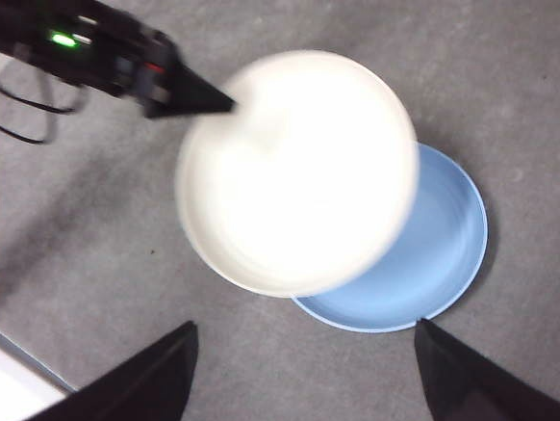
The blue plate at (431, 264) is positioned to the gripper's right.
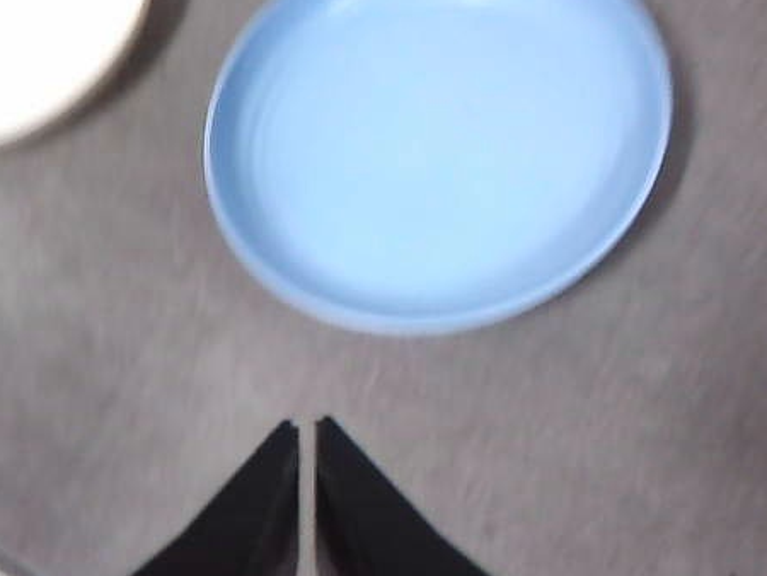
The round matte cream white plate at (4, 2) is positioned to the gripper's left.
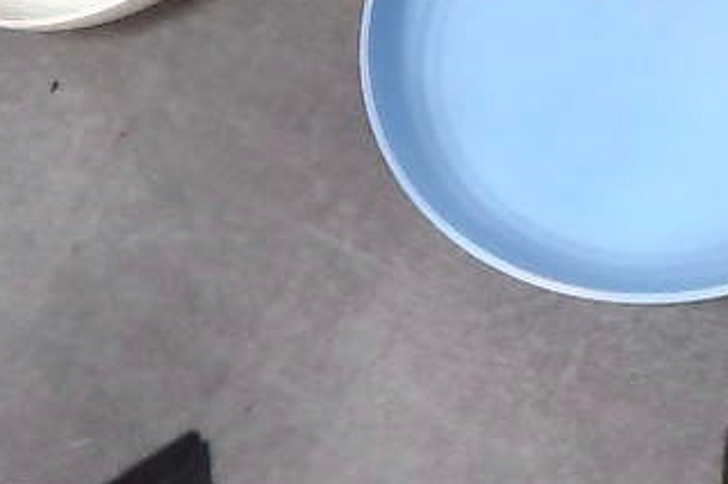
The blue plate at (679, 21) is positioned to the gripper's right.
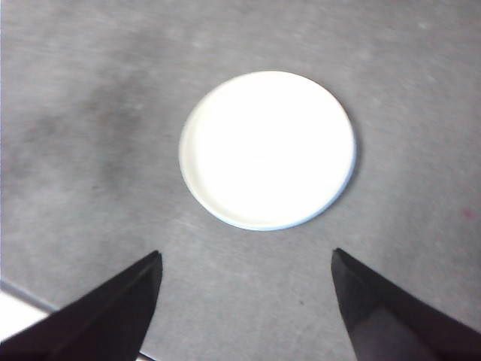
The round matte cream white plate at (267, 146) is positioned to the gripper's right.
